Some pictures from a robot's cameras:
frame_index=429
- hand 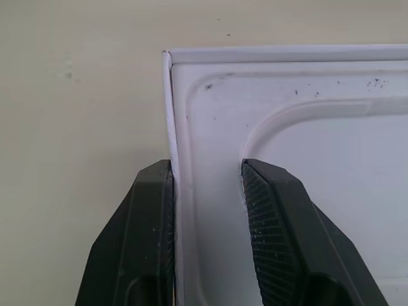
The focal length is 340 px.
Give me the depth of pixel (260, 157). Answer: 0.114 m.
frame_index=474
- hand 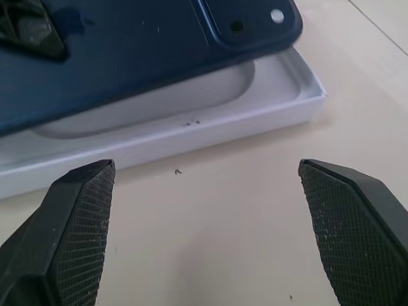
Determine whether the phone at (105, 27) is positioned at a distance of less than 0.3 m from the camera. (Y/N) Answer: Y.
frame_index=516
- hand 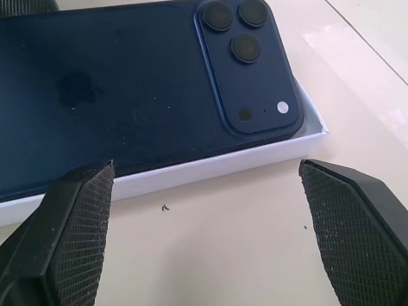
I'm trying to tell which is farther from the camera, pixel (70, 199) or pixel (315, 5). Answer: Pixel (315, 5).
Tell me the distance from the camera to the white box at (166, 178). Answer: 0.150 m.
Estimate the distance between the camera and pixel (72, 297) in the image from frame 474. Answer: 0.064 m.
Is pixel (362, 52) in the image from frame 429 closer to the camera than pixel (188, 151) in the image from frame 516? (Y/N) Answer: Y.
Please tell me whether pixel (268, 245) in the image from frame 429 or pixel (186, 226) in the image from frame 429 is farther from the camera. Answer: Pixel (186, 226) in the image from frame 429.
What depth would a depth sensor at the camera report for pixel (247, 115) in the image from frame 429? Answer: 0.115 m.
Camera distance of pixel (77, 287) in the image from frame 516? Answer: 0.067 m.
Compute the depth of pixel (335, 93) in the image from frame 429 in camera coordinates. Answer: 0.122 m.
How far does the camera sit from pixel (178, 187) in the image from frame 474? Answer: 0.164 m.
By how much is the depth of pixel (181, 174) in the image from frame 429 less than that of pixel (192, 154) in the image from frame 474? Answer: 0.074 m.
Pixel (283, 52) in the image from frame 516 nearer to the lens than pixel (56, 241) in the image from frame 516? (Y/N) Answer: N.
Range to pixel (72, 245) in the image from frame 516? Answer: 0.065 m.
